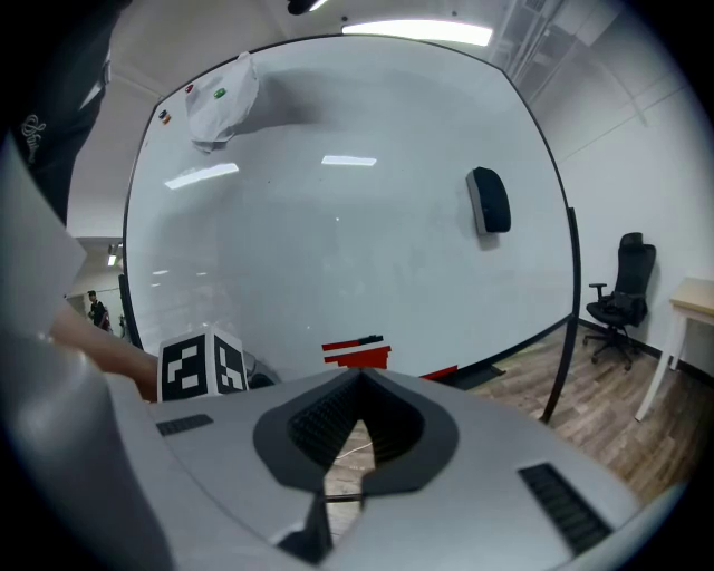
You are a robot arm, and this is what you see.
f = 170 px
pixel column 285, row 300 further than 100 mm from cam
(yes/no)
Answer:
Yes.
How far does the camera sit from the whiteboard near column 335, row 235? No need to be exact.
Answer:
237 mm.
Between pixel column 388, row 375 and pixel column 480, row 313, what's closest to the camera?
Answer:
Pixel column 388, row 375.
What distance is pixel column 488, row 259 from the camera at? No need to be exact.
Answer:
257 mm.
